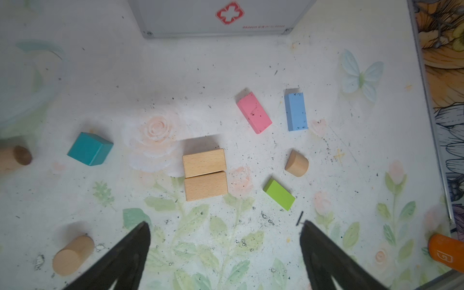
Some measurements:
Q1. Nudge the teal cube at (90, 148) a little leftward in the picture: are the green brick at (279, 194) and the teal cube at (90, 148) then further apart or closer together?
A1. further apart

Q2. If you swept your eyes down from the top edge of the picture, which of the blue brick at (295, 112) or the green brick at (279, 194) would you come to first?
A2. the blue brick

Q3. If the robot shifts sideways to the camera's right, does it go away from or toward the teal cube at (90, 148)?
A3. away from

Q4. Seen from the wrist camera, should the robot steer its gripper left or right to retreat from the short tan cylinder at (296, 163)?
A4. left

